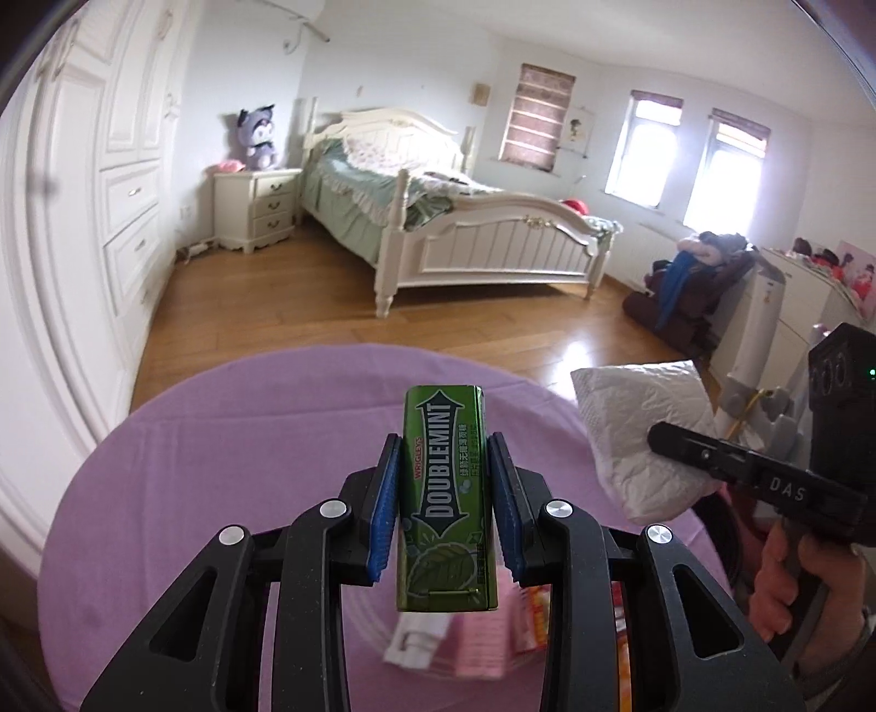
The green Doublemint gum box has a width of 27 mm.
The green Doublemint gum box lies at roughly 104 mm from the camera.
